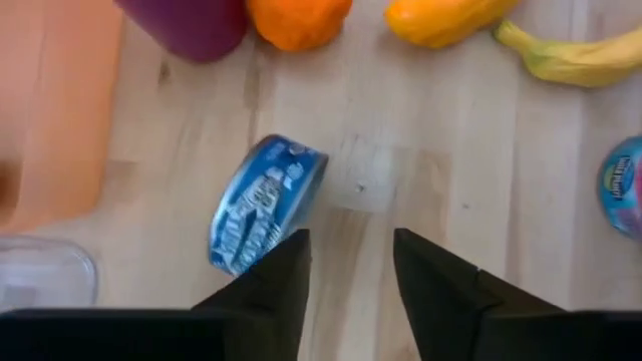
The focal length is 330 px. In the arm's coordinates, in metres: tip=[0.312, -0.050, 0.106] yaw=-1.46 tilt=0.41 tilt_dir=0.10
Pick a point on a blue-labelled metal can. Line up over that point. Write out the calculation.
Blue-labelled metal can: pixel (268, 196)
Going straight down, the gripper lands at: (338, 220)
Error right in the image ~ -0.036 m
Error up in the image ~ 0.015 m
Image right, in the arm's axes = (cos(yaw), sin(yaw)) = (cos(-1.46), sin(-1.46)) = (0.111, -0.994)
Image up, in the arm's axes = (-sin(yaw), cos(yaw)) = (0.994, 0.111)
Move = error right * image right + error up * image up = -0.036 * (0.111, -0.994) + 0.015 * (0.994, 0.111) = (0.011, 0.037) m
Target = tip + move = (0.312, -0.050) + (0.011, 0.037) = (0.323, -0.013) m
Length of the move = sqrt(0.011**2 + 0.037**2) = 0.039 m
Lined up before moving (within 0.02 m)? 0.039 >= 0.02, so no
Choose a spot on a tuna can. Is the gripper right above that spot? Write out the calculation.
Tuna can: pixel (620, 171)
Going straight down, the gripper lands at: (338, 220)
Error right in the image ~ 0.186 m
Error up in the image ~ 0.032 m
Image right, in the arm's axes = (cos(yaw), sin(yaw)) = (cos(-1.46), sin(-1.46)) = (0.111, -0.994)
Image up, in the arm's axes = (-sin(yaw), cos(yaw)) = (0.994, 0.111)
Move = error right * image right + error up * image up = 0.186 * (0.111, -0.994) + 0.032 * (0.994, 0.111) = (0.052, -0.181) m
Target = tip + move = (0.312, -0.050) + (0.052, -0.181) = (0.364, -0.231) m
Length of the move = sqrt(0.052**2 + (-0.181)**2) = 0.188 m
Lined up (within 0.02 m)? 0.188 >= 0.02, so no
